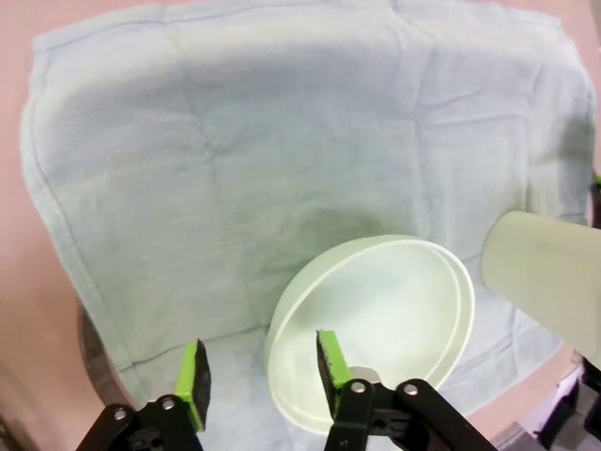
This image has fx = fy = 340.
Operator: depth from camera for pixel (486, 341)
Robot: About 253 mm from the camera.
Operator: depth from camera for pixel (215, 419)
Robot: About 193 mm from the camera.
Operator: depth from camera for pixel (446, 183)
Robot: About 196 mm from the camera.
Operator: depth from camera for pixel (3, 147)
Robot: About 130 mm from the camera.
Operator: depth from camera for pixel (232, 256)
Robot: About 172 mm from the camera.
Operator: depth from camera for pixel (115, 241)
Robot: About 141 mm from the camera.
